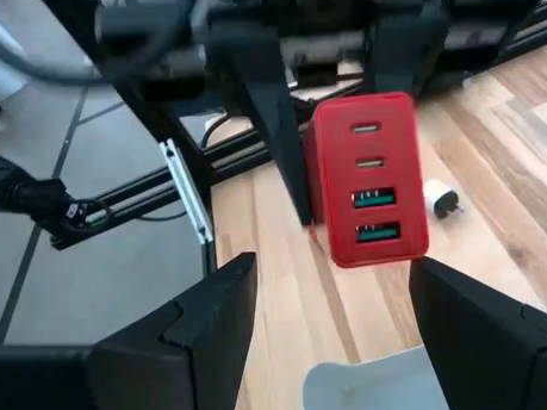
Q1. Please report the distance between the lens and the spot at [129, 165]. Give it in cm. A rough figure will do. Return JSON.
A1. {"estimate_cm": 256}

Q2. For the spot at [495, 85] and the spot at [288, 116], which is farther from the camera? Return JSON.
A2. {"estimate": "spot at [495, 85]"}

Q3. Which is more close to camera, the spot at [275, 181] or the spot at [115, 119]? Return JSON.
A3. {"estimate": "spot at [275, 181]"}

